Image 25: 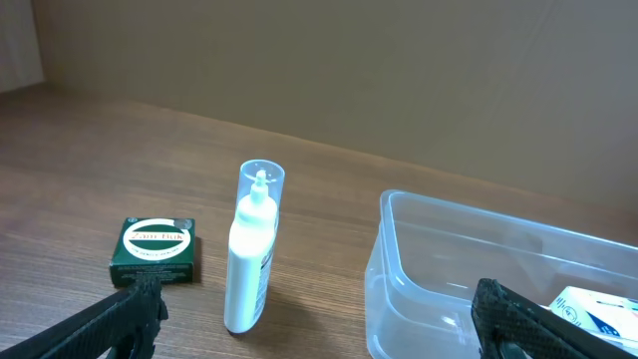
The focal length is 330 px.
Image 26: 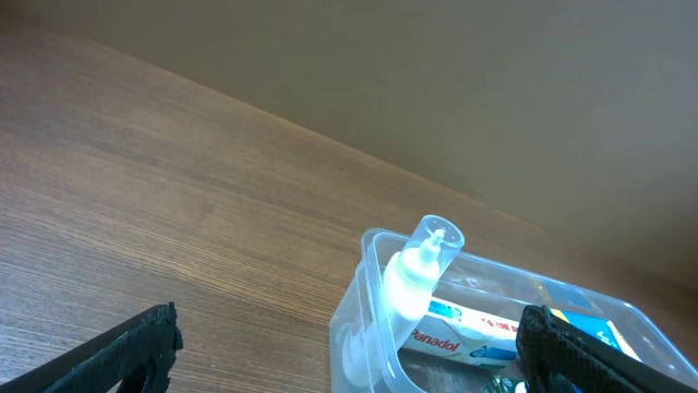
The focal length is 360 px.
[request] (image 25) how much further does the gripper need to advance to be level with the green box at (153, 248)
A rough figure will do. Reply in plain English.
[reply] Along the tool axis, the green box at (153, 248) sits beyond the tool tip by 15 cm.
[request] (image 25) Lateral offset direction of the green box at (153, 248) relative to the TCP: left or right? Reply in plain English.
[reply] To center on the green box at (153, 248), the arm must translate left.
